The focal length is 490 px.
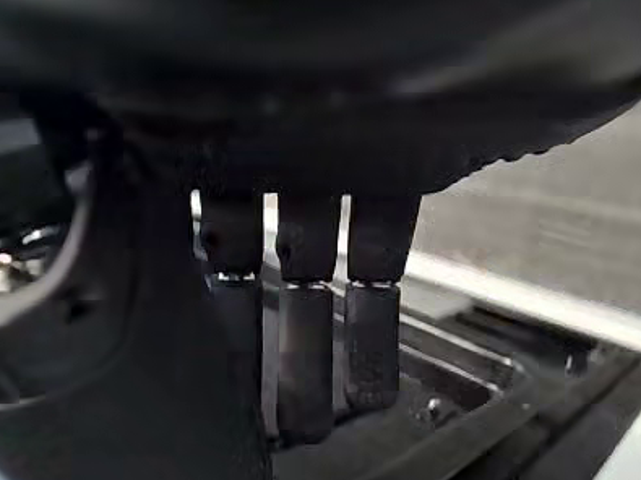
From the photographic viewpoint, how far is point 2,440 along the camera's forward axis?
0.184 ft

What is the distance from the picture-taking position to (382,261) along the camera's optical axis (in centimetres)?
13.7

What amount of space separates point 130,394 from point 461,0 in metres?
0.059

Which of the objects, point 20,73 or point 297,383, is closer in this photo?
point 20,73

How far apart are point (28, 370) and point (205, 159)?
1.32 inches

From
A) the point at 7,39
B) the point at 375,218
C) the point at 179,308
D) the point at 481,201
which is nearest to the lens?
the point at 7,39

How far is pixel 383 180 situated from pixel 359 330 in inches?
2.87

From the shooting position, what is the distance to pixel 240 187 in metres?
0.076

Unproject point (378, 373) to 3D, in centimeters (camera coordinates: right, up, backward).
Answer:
(1.7, -3.9, -14.1)

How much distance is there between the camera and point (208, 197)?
114mm

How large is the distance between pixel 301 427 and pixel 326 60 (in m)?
0.108

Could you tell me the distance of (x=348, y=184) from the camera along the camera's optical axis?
7.9cm

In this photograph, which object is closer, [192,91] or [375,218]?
[192,91]

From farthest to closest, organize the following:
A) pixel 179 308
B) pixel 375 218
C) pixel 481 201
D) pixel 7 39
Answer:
pixel 481 201, pixel 375 218, pixel 179 308, pixel 7 39

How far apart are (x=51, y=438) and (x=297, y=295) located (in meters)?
0.084

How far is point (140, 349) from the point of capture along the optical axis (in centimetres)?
6.1

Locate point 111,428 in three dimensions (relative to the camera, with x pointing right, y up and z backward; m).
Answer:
(-0.029, -0.026, -0.062)

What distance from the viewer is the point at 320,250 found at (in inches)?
5.32

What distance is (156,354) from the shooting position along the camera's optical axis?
6.4 cm

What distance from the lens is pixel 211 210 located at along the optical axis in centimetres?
12.0

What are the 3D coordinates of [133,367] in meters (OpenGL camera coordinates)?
(-0.025, -0.017, -0.061)

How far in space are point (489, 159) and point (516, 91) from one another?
0.017 meters

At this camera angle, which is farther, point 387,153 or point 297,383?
point 297,383
